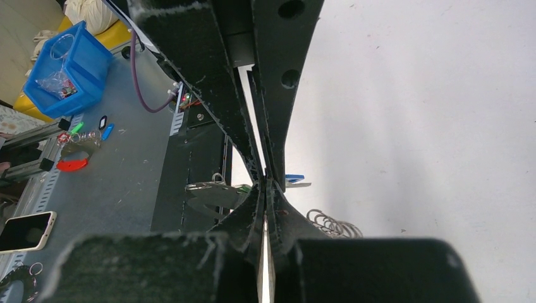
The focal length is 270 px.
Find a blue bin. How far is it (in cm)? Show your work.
Position in the image: (63, 69)
Endpoints: (35, 104), (103, 45)
Apparent size = √((103 − 35)² + (104 − 45)²) = 90 px
True size ≈ 24.8 cm
Distance from the camera = focal length × true size ÷ apparent size = 270 × 24.8 ÷ 90 = 74.4 cm
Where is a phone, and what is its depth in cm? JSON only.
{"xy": [25, 230], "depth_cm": 59.0}
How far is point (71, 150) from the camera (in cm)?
68.3
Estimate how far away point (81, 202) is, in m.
0.57
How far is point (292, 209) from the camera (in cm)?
10.2
